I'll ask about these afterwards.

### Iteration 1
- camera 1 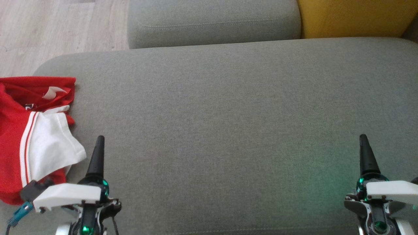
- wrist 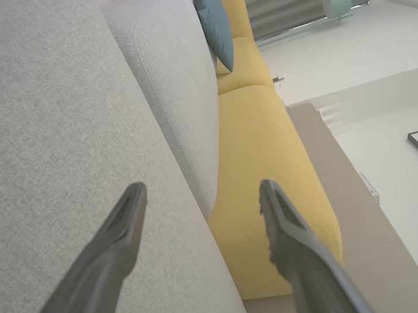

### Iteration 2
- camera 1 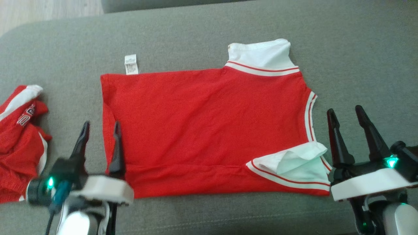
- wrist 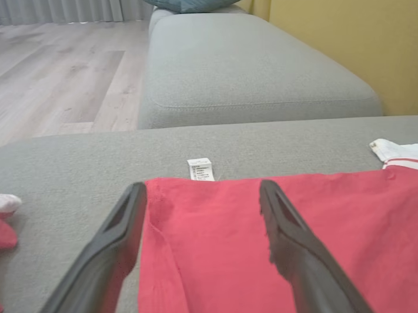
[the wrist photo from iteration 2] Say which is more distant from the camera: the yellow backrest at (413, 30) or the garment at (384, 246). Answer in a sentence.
Ranking the yellow backrest at (413, 30) and the garment at (384, 246) by depth, the farther comes out as the yellow backrest.
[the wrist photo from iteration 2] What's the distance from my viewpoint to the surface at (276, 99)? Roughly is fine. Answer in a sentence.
Along the camera's viewing axis, the surface at (276, 99) is 0.6 m out.
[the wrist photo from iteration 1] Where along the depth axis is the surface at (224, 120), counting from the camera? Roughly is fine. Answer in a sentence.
The surface at (224, 120) appears at a camera distance of 1.4 m.
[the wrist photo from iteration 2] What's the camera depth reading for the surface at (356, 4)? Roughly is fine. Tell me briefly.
The surface at (356, 4) is at a depth of 0.8 m.
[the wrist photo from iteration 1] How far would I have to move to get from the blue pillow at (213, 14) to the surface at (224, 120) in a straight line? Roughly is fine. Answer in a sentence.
The actual distance between the blue pillow at (213, 14) and the surface at (224, 120) is close to 0.6 m.
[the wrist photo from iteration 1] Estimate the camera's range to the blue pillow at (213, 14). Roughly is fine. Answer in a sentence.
From where the picture was taken, the blue pillow at (213, 14) is about 1.6 m away.
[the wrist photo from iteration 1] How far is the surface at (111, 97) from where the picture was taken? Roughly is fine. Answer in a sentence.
Measured from the camera, the surface at (111, 97) is 0.3 m away.
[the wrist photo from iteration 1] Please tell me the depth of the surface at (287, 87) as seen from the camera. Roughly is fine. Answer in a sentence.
The range from the camera to the surface at (287, 87) is 2.3 m.
